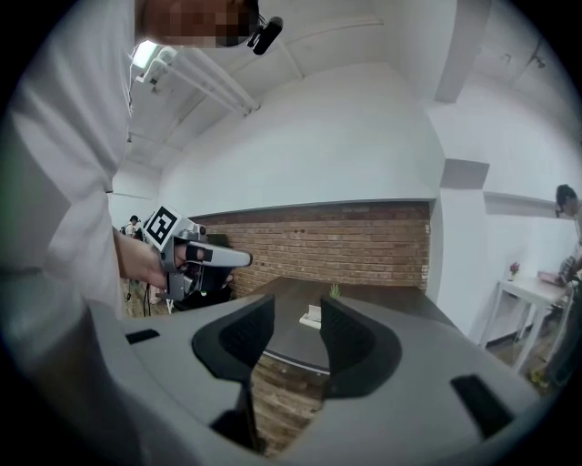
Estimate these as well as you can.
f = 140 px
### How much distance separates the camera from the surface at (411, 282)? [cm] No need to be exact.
about 83 cm

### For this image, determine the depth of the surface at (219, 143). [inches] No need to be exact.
about 68 in

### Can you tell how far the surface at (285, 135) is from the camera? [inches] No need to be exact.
about 48 in

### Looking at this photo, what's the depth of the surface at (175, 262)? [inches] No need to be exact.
about 7 in

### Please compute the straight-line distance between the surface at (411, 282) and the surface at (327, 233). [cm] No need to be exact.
about 79 cm

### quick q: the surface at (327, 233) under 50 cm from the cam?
nope

